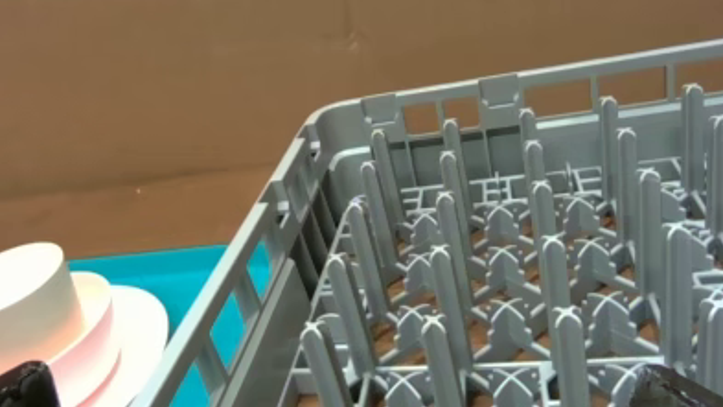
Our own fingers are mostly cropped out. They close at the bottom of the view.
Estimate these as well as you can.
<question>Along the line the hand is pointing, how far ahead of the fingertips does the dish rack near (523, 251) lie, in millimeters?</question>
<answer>278 mm.</answer>
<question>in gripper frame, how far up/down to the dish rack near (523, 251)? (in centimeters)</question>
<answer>14.4 cm down.</answer>
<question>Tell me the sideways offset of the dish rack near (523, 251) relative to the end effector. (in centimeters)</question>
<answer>12.3 cm right.</answer>
